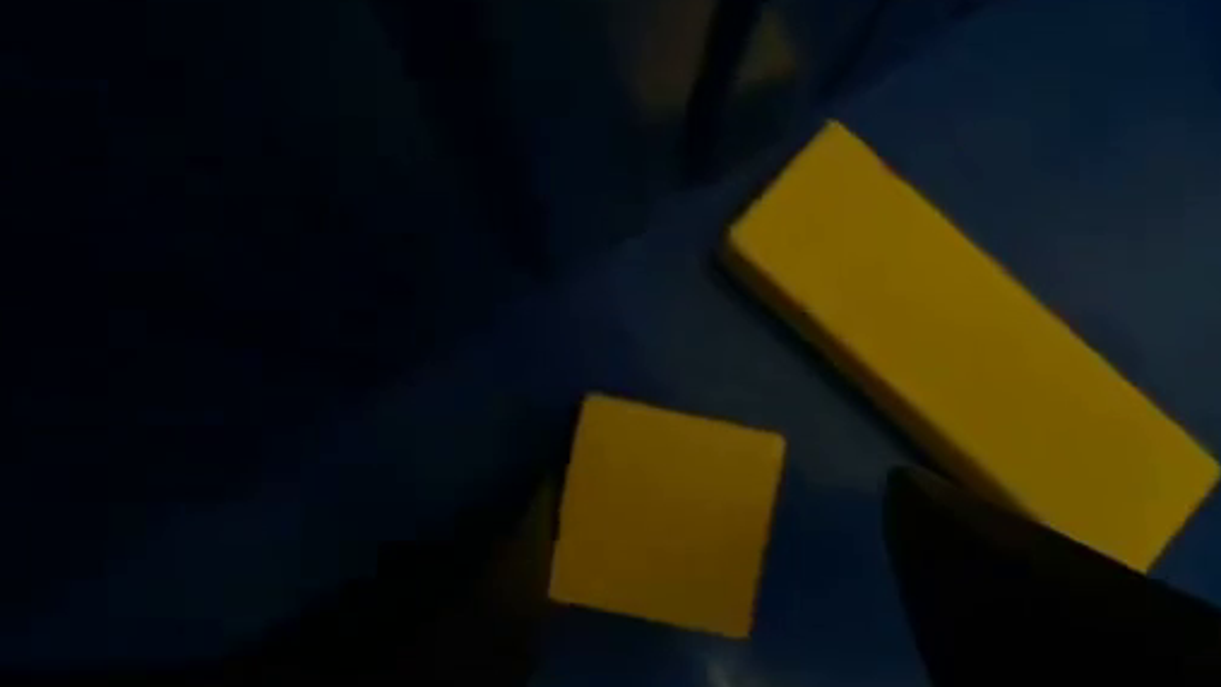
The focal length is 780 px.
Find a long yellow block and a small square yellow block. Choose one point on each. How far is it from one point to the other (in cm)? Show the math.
Long yellow block: pixel (972, 344), depth ≈ 12.6 cm
Small square yellow block: pixel (666, 515), depth ≈ 10.9 cm
Gap in the image plane ≈ 5.5 cm
Depth gap = 12.6 - 10.9 = 1.7 cm
Straight-line distance = √(gap in the image plane² + depth gap²) = √(5.5² + 1.7²) = 5.8 cm
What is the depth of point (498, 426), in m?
0.135
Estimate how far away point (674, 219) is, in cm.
14.1
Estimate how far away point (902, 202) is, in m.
0.128
